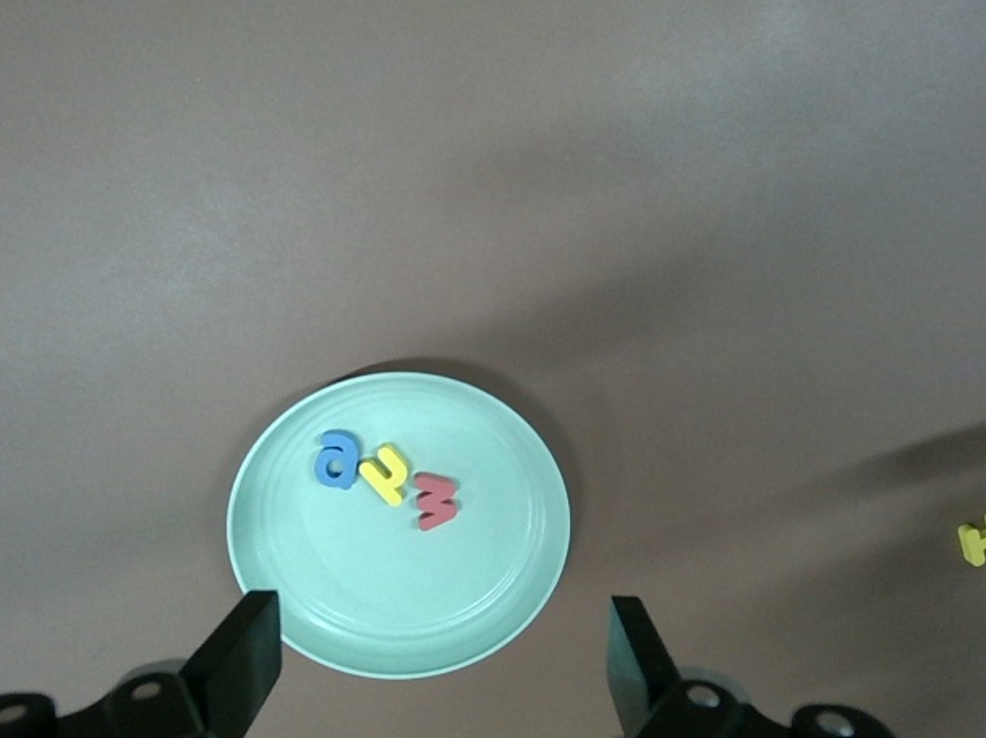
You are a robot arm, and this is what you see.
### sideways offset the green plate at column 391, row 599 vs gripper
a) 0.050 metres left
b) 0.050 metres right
a) 0.050 metres left

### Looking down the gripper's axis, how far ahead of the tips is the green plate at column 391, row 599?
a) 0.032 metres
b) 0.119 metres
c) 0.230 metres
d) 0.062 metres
c) 0.230 metres

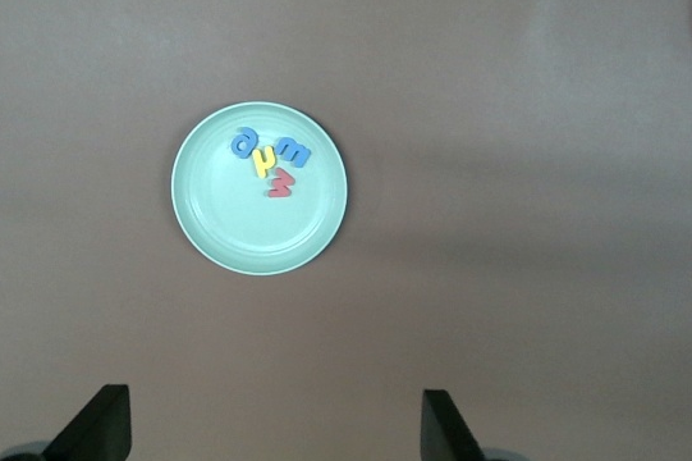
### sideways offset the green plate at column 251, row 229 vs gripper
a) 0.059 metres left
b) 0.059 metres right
a) 0.059 metres left

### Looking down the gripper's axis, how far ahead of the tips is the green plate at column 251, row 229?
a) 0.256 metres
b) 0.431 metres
b) 0.431 metres

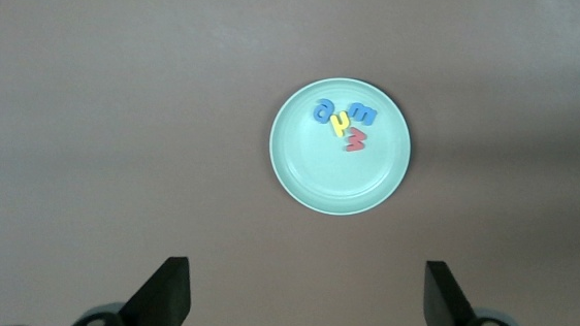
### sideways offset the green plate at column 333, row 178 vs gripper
0.010 metres right

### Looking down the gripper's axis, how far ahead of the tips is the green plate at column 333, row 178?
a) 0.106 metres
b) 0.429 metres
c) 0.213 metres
b) 0.429 metres

